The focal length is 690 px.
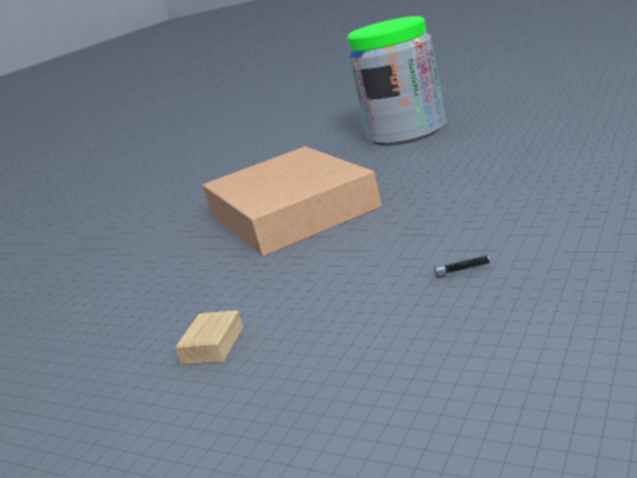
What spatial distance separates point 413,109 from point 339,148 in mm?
100

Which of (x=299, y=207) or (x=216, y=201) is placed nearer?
(x=299, y=207)

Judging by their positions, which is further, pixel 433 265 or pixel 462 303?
pixel 433 265

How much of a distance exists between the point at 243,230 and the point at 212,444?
23.9 cm

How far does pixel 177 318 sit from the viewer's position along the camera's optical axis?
0.473 m

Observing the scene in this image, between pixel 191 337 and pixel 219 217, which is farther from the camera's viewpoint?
pixel 219 217

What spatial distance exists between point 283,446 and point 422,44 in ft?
1.521

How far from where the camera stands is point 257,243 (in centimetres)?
53.2

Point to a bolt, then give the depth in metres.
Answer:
[459, 265], 0.433 metres

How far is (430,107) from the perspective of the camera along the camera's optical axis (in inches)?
27.32

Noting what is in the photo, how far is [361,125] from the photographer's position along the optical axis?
815mm

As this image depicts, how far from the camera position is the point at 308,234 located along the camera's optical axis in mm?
544

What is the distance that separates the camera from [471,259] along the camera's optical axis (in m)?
0.435

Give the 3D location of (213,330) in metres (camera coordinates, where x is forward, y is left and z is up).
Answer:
(0.414, 0.062, -0.054)

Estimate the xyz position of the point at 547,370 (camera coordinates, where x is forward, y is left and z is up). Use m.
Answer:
(0.332, -0.108, -0.062)

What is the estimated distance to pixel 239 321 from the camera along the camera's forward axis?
17.05 inches

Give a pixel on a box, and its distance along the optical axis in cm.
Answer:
(292, 198), 54.1 cm

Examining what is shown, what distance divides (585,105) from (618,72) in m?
0.114

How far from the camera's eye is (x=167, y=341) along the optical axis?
446 mm

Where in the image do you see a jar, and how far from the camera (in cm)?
(397, 82), 67.5 cm

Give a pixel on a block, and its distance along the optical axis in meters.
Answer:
(209, 337), 0.407 meters
